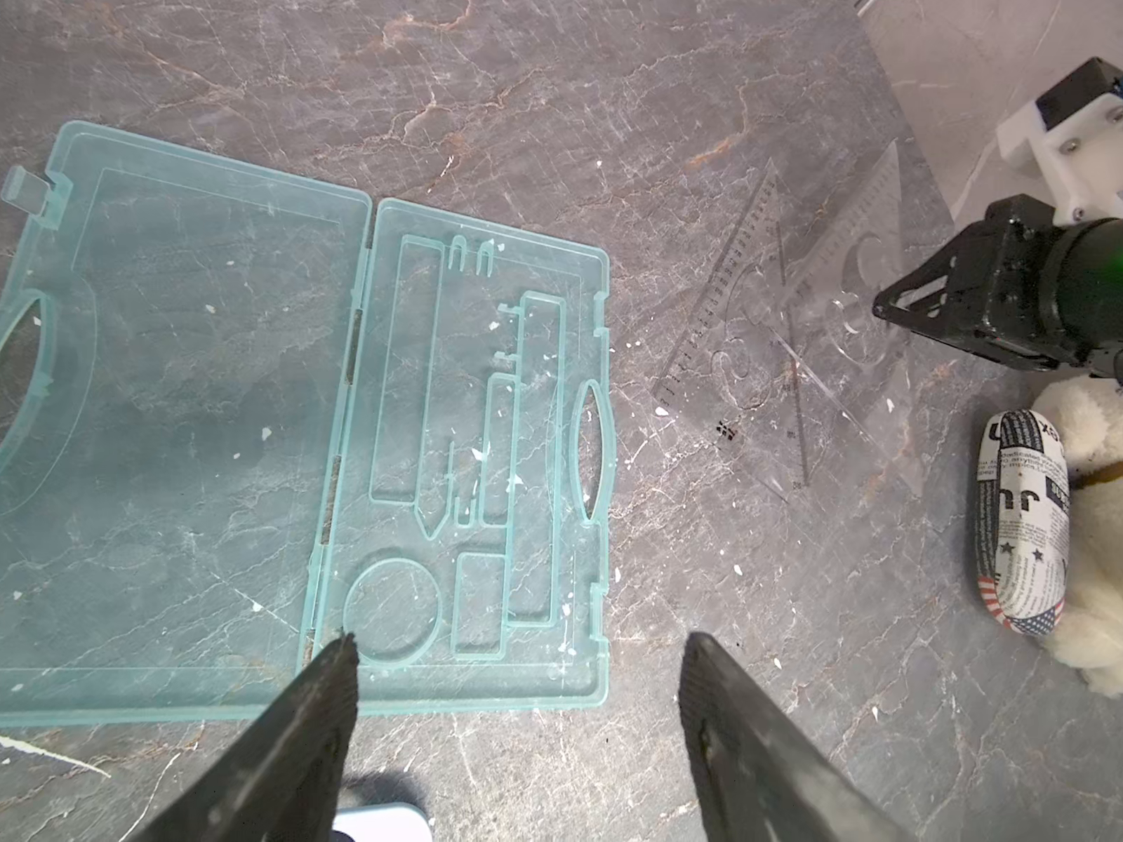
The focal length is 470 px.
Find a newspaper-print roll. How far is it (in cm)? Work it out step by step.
Pixel: (1020, 471)
Endpoints: (1021, 410), (1021, 632)
Size in the image = 632 - 410 = 222 px
True size ≈ 15.6 cm
Distance from the camera = focal length * true size / size in the image = 470 * 15.6 / 222 = 33.0 cm
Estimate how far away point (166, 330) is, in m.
0.242
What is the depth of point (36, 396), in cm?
22.0
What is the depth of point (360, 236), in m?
0.283
